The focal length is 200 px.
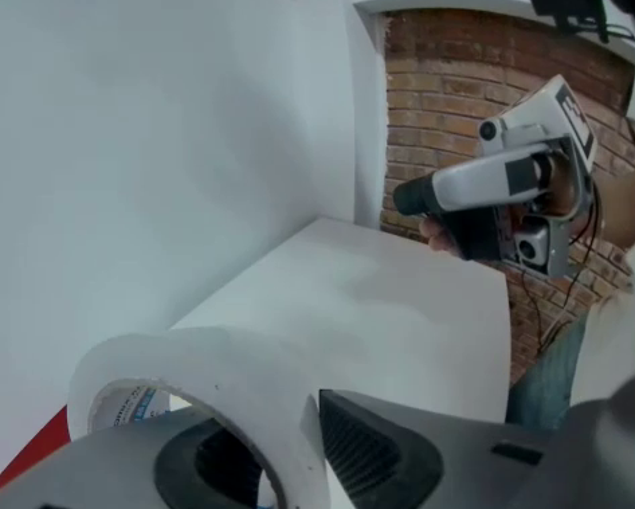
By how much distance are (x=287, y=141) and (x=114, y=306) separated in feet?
2.02

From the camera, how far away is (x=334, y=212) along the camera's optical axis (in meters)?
0.80

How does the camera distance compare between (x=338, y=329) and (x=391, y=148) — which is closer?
(x=338, y=329)

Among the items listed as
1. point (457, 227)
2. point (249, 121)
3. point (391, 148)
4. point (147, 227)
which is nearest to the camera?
point (457, 227)

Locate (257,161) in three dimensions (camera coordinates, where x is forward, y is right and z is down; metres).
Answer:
(0.508, -0.152, -0.248)

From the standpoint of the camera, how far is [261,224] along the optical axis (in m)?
0.59

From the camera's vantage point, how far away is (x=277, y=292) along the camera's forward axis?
0.44 m

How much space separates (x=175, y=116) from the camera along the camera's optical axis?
309mm

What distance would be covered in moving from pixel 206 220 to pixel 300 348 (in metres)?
0.36

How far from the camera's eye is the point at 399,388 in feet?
0.88

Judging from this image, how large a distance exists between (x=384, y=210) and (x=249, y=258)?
59.3cm

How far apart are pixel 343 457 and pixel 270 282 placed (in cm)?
42.4

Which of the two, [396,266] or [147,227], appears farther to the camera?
[396,266]

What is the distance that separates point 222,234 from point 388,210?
2.174 ft

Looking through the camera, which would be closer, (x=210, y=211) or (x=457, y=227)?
(x=457, y=227)

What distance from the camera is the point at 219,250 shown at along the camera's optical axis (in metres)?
0.49

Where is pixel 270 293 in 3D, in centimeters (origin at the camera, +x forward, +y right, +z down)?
(43.9, -10.5, 8.7)

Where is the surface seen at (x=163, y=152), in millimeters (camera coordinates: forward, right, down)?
(315, -286, -210)

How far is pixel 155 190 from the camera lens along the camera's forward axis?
32.4 centimetres

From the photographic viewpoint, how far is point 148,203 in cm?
32.0

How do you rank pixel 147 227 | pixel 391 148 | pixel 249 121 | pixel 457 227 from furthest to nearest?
1. pixel 391 148
2. pixel 249 121
3. pixel 147 227
4. pixel 457 227

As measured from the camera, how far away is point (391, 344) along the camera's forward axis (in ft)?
1.10

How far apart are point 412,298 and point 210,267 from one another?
0.50m
